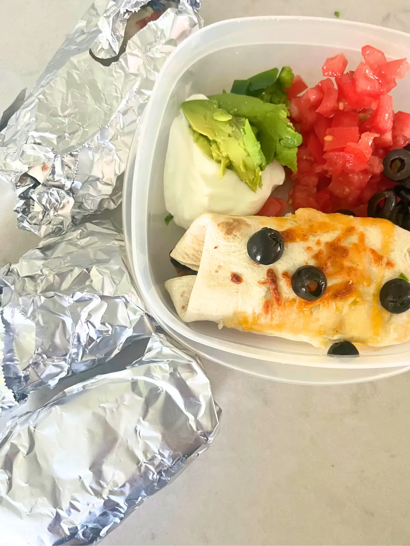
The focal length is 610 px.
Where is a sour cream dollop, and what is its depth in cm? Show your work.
Position in the image: (206, 180)
Endpoints: (165, 160), (262, 205)
Apparent size = √((262 − 165)² + (205 − 160)²) = 107 px
Actual size ≈ 5.0 cm
Distance from the camera = focal length × actual size ÷ apparent size = 610 × 5.0 ÷ 107 = 28.5 cm
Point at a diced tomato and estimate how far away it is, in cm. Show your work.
Position in the image: (343, 162)
Endpoints: (325, 160), (367, 166)
Apparent size = √((367 − 325)² + (166 − 160)²) = 42 px
Actual size ≈ 2.0 cm
Distance from the camera = focal length × actual size ÷ apparent size = 610 × 2.0 ÷ 42 = 29.0 cm
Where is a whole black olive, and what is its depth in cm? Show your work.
Position in the image: (265, 246)
Endpoints: (250, 258), (280, 234)
Apparent size = √((280 − 250)² + (258 − 234)²) = 38 px
Actual size ≈ 1.6 cm
Distance from the camera = focal length × actual size ÷ apparent size = 610 × 1.6 ÷ 38 = 25.7 cm
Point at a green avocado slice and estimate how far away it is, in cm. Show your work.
Position in the image: (227, 139)
Endpoints: (190, 101), (261, 186)
Apparent size = √((261 − 190)² + (186 − 101)²) = 111 px
Actual size ≈ 5.1 cm
Distance from the camera = focal length × actual size ÷ apparent size = 610 × 5.1 ÷ 111 = 28.0 cm
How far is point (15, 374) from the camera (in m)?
0.277
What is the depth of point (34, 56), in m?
0.320
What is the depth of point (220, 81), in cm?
31.3
